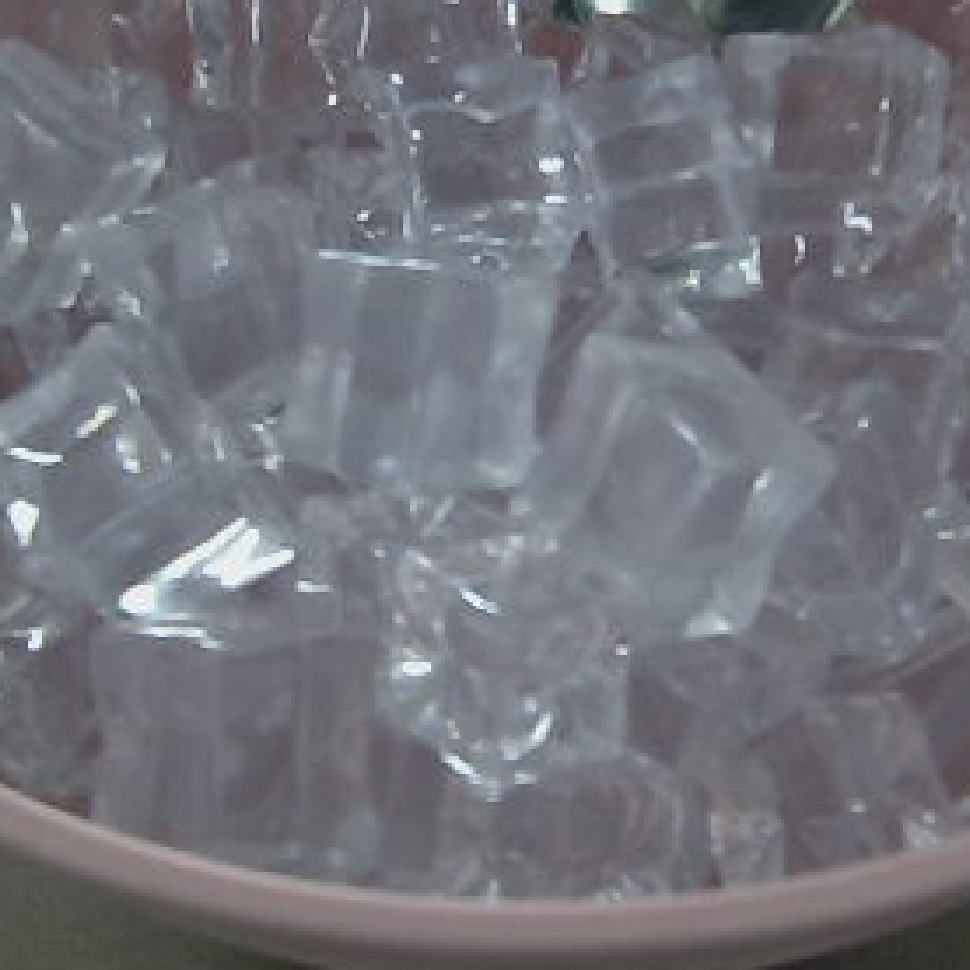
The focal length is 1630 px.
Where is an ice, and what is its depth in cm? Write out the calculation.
Location: (425, 351)
Edges: (297, 359), (533, 392)
Size in pixels = √((533 − 297)² + (392 − 359)²) = 238 px
True size ≈ 2.7 cm
Distance from the camera = focal length × true size / size in pixels = 1630 × 2.7 / 238 = 18.5 cm
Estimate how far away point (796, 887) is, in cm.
11.8
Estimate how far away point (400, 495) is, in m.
0.180
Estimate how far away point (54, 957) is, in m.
0.212
